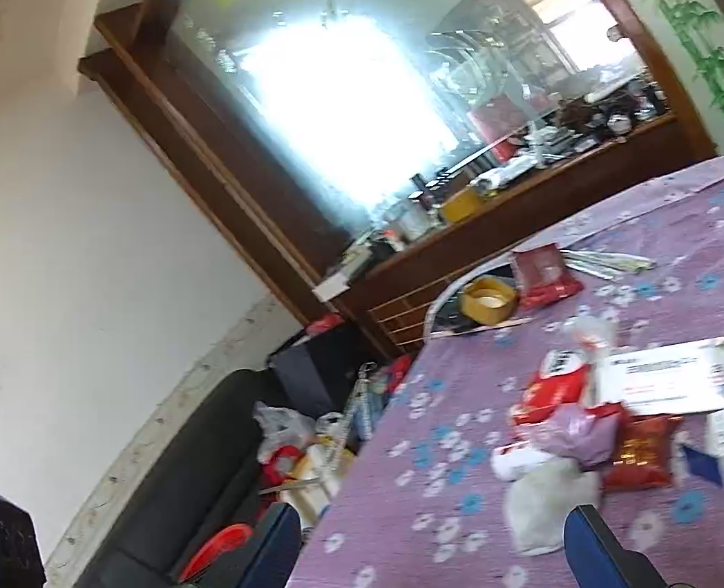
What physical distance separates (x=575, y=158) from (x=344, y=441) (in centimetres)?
92.0

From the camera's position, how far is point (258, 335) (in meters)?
1.831

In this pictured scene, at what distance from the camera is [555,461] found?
0.760 ft

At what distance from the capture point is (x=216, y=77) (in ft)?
5.021

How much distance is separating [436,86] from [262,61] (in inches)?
27.67

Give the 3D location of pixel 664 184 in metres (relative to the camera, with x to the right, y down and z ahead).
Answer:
(0.454, -0.203, 0.529)

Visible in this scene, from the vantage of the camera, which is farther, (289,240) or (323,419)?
(289,240)

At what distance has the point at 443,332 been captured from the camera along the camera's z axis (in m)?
0.664

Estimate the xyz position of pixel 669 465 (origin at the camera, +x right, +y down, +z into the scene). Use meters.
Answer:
(0.186, 0.096, 0.192)

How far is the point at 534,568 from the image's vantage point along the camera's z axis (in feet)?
0.715

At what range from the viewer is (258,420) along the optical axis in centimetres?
133.4

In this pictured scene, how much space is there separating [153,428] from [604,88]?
5.766 feet

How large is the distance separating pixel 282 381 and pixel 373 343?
35.2cm

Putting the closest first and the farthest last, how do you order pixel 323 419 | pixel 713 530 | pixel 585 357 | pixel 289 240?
pixel 713 530
pixel 585 357
pixel 323 419
pixel 289 240

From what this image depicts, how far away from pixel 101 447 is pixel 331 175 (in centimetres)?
128.1

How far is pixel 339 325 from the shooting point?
146.3cm

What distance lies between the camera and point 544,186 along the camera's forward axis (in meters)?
0.832

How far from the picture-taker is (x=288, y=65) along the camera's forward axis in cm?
134.7

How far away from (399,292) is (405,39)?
77.4cm

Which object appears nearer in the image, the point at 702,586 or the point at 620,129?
the point at 702,586

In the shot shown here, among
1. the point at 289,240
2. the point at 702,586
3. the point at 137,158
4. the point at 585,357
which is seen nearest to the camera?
the point at 702,586

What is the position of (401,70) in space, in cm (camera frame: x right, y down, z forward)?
(8.9, -67.4, 114.1)

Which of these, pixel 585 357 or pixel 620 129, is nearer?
pixel 585 357
